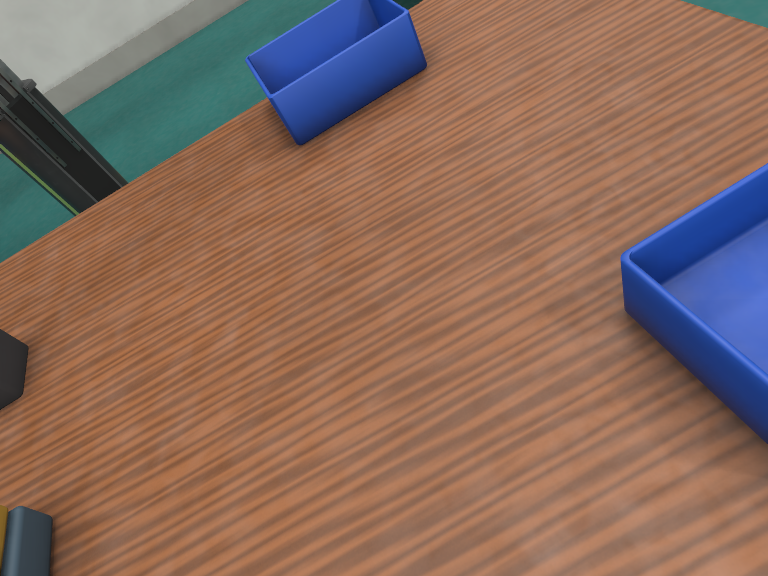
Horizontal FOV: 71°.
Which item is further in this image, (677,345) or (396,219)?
(396,219)

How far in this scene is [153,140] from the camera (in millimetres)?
3102

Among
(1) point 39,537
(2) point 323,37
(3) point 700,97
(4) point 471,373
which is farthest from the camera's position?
(2) point 323,37

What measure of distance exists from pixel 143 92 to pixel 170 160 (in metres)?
3.045

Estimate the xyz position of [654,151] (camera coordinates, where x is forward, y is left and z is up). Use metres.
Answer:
(0.611, -0.308, 0.155)

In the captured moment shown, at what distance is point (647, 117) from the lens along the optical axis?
647mm

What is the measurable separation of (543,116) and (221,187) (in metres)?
0.539

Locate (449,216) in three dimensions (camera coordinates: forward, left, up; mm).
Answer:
(673, -82, 90)

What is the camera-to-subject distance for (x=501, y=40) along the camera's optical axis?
87.3 centimetres

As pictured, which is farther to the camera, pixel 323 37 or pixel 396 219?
pixel 323 37

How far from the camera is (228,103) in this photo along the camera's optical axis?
9.911 feet

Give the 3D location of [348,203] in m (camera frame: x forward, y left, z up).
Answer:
(0.766, 0.051, 0.121)

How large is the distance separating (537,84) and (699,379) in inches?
19.41

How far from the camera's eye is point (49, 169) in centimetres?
134.0

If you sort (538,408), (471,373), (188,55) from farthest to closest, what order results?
(188,55) > (471,373) > (538,408)

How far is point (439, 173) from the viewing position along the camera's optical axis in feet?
2.395

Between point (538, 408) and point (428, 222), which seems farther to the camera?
point (428, 222)

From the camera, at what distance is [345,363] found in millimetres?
595

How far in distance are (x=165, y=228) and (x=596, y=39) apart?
741 mm

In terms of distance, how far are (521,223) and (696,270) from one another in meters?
0.190

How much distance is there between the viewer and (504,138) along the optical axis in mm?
723

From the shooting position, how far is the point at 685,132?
0.611m

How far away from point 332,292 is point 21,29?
13.614ft
